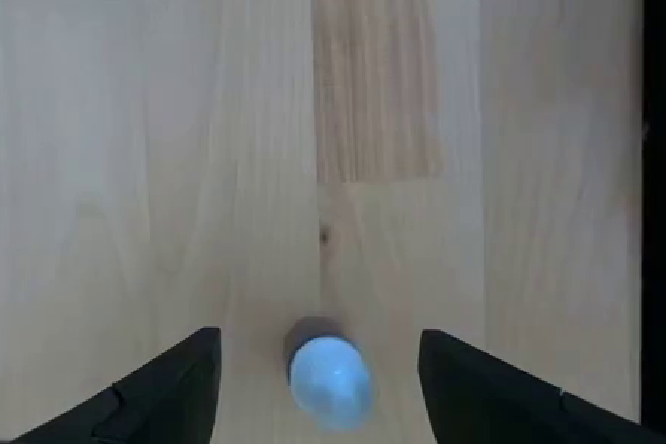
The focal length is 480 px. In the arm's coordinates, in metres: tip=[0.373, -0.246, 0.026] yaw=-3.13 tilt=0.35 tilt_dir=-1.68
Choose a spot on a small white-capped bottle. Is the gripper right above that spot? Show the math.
Small white-capped bottle: at (328, 376)
Going straight down, the gripper lands at: (318, 349)
Gap right in the image ~ 0.001 m
Gap up in the image ~ -0.004 m
Image right, in the arm's axes = (cos(yaw), sin(yaw)) = (cos(-3.13), sin(-3.13)) = (-1.000, -0.012)
Image up, in the arm's axes = (-sin(yaw), cos(yaw)) = (0.012, -1.000)
Move = gap right * image right + gap up * image up = 0.001 * (-1.000, -0.012) + (-0.004) * (0.012, -1.000) = (-0.001, 0.004) m
Target = tip + move = (0.373, -0.246) + (-0.001, 0.004) = (0.372, -0.242) m
Length of the move = sqrt((-0.001)**2 + 0.004**2) = 0.004 m
Lined up (within 0.02 m)? 0.004 < 0.02, so yes
